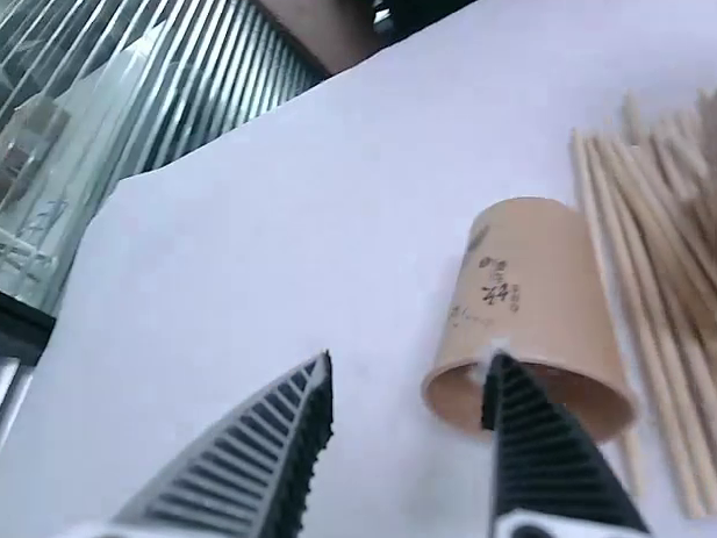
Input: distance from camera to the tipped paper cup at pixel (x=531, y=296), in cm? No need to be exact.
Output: 17 cm
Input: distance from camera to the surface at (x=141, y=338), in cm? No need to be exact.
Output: 43 cm
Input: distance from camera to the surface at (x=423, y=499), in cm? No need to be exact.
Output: 23 cm
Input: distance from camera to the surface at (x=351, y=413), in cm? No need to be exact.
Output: 27 cm
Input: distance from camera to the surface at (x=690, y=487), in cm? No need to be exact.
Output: 18 cm
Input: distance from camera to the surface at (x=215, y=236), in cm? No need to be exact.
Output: 45 cm
